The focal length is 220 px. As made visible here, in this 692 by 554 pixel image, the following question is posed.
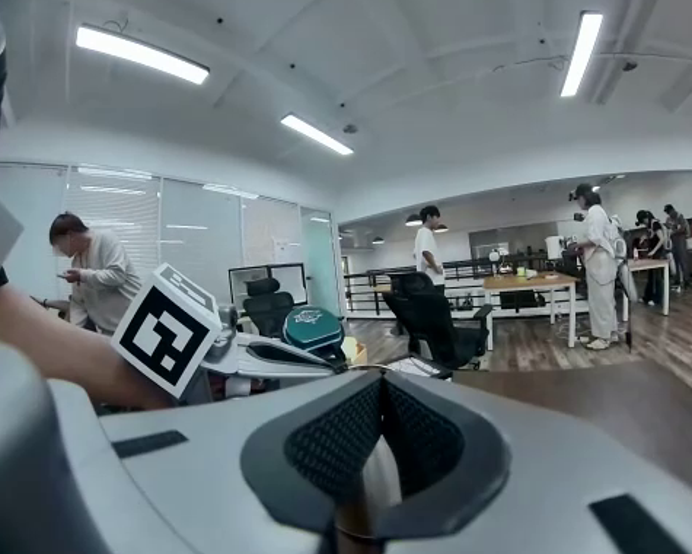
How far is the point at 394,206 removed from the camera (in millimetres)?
3955

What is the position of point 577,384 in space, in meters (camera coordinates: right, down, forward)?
(0.538, 0.275, 0.323)

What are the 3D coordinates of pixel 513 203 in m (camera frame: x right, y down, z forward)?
(4.267, -1.911, 4.461)

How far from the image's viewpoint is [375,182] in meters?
4.163

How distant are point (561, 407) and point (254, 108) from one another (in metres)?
4.120

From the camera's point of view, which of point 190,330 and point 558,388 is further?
point 558,388

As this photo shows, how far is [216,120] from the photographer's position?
2.733 metres

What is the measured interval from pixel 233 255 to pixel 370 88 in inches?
121.47

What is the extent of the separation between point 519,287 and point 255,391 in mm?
2482

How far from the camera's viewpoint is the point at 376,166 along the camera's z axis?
4.094 meters

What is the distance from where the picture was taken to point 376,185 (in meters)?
4.148

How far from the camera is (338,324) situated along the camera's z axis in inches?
12.75

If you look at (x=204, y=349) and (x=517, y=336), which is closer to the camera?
(x=204, y=349)

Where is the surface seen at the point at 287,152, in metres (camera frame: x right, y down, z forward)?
(-1.102, -2.186, 3.621)

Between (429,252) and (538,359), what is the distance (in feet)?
5.107

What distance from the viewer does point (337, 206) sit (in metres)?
4.757

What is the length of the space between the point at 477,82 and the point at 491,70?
44.14 inches

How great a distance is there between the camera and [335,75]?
7.728 ft

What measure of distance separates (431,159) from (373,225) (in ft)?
8.015

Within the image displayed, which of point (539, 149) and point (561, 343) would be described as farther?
point (539, 149)

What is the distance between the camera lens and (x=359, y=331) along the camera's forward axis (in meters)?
3.834

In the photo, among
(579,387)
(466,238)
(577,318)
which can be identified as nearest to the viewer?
(579,387)

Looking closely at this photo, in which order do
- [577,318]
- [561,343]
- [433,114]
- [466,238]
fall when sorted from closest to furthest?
1. [561,343]
2. [577,318]
3. [433,114]
4. [466,238]
